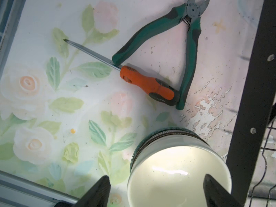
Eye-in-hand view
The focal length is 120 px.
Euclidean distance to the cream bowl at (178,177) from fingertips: 4 in
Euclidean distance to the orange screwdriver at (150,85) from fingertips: 5 in
